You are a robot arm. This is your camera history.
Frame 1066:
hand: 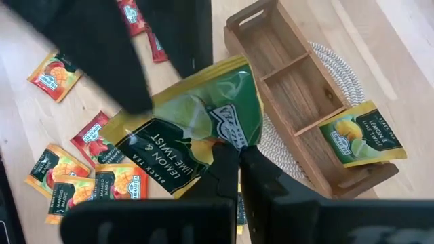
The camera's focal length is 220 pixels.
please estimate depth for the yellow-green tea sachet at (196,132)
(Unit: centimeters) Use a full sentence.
The yellow-green tea sachet at (196,132) appears at a camera distance of 10.5 centimeters.

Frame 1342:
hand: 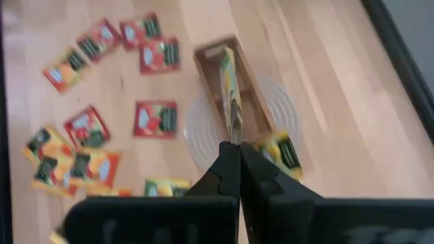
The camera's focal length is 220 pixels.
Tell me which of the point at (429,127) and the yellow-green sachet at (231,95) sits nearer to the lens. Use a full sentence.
Comparing the point at (429,127) with the yellow-green sachet at (231,95), the nearer to the camera is the yellow-green sachet at (231,95).

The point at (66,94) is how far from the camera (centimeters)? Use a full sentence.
The point at (66,94) lies at roughly 41.8 centimeters from the camera.

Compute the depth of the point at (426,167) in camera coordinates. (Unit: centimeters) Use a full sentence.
From where the picture was taken, the point at (426,167) is about 34.4 centimeters away.

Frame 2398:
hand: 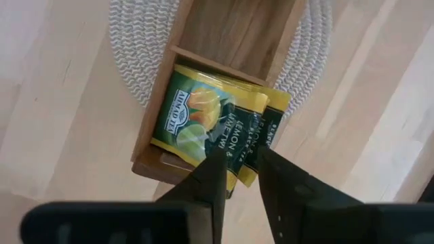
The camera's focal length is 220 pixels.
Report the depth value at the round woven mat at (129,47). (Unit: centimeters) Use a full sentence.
Measured from the camera, the round woven mat at (129,47) is 18.7 centimeters away.

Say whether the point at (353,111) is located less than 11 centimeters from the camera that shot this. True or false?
False

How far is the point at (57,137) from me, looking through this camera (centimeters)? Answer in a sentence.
The distance between the camera and the point at (57,137) comes out to 19.9 centimeters.

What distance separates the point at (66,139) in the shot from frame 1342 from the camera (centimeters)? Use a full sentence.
The point at (66,139) in the shot from frame 1342 has a depth from the camera of 39.5 centimeters.

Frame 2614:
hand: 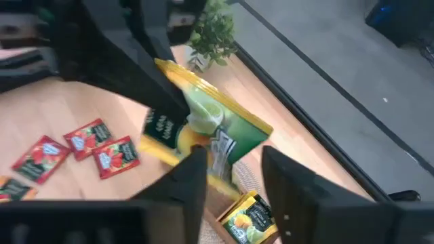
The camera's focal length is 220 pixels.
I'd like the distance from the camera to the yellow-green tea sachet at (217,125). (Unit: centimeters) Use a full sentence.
The yellow-green tea sachet at (217,125) has a depth from the camera of 11.3 centimeters.

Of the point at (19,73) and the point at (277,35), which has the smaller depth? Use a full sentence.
Looking at the point at (19,73) and the point at (277,35), the camera sits closer to the point at (19,73).

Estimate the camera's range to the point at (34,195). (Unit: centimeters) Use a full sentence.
In camera coordinates, the point at (34,195) has a depth of 37.9 centimeters.

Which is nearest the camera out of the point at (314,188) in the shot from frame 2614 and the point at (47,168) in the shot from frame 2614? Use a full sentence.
Comparing the point at (314,188) in the shot from frame 2614 with the point at (47,168) in the shot from frame 2614, the nearer to the camera is the point at (314,188) in the shot from frame 2614.

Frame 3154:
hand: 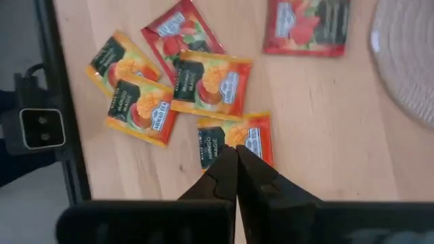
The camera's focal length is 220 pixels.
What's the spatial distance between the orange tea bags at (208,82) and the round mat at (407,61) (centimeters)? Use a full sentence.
Going straight from the orange tea bags at (208,82) to the round mat at (407,61) covers 18.2 centimeters.

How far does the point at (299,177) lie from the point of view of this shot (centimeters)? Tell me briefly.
The scene depth at the point at (299,177) is 22.0 centimeters.

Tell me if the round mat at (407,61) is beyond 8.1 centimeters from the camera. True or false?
True

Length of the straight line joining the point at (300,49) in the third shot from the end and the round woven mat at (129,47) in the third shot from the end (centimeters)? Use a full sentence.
The distance of the point at (300,49) in the third shot from the end from the round woven mat at (129,47) in the third shot from the end is about 15.5 centimeters.

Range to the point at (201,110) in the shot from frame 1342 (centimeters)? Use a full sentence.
The camera sees the point at (201,110) in the shot from frame 1342 at a depth of 38.7 centimeters.

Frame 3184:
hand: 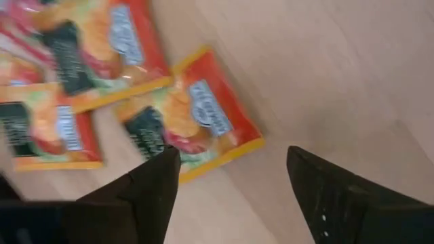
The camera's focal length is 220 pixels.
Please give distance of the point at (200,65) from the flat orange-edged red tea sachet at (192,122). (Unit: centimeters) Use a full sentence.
The estimated distance from the flat orange-edged red tea sachet at (192,122) to the point at (200,65) is 3.4 centimeters.

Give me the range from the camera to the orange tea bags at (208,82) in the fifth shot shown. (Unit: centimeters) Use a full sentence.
The depth of the orange tea bags at (208,82) in the fifth shot shown is 23.1 centimeters.

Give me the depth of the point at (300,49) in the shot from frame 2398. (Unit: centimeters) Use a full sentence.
As far as I can tell, the point at (300,49) in the shot from frame 2398 is 20.4 centimeters from the camera.

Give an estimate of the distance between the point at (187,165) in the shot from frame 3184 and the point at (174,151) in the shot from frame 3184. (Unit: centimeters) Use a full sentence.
The distance from the point at (187,165) in the shot from frame 3184 to the point at (174,151) in the shot from frame 3184 is 4.9 centimeters.

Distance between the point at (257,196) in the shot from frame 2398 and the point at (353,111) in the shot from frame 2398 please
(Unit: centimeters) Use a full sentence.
The direct distance between the point at (257,196) in the shot from frame 2398 and the point at (353,111) in the shot from frame 2398 works out to 13.4 centimeters.

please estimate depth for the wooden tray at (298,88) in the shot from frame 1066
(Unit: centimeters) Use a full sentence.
The wooden tray at (298,88) in the shot from frame 1066 lies at roughly 30.2 centimeters from the camera.

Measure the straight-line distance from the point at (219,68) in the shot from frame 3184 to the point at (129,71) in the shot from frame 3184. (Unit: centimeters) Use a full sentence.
From the point at (219,68) in the shot from frame 3184 to the point at (129,71) in the shot from frame 3184 it is 5.5 centimeters.

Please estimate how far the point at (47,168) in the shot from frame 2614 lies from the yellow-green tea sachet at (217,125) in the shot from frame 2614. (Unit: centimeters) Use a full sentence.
The distance from the point at (47,168) in the shot from frame 2614 to the yellow-green tea sachet at (217,125) in the shot from frame 2614 is 43.4 centimeters.

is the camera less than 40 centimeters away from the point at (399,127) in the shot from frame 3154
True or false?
True

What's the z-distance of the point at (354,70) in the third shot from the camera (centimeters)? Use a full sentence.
The depth of the point at (354,70) in the third shot is 21.9 centimeters.

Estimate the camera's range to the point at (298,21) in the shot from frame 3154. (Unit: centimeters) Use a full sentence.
The range from the camera to the point at (298,21) in the shot from frame 3154 is 21.3 centimeters.

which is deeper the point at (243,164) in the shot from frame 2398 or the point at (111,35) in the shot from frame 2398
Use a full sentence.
Of the point at (243,164) in the shot from frame 2398 and the point at (111,35) in the shot from frame 2398, the camera is farther from the point at (111,35) in the shot from frame 2398.

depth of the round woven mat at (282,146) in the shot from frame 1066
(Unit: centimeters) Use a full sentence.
The estimated depth of the round woven mat at (282,146) in the shot from frame 1066 from the camera is 30.1 centimeters.

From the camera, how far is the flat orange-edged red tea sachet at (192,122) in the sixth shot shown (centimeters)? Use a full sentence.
Along the camera's viewing axis, the flat orange-edged red tea sachet at (192,122) in the sixth shot shown is 13.4 centimeters out.

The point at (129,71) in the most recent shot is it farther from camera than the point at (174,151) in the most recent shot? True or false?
True

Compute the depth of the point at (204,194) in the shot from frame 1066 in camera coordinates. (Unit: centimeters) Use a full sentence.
The camera is separated from the point at (204,194) in the shot from frame 1066 by 6.0 centimeters.

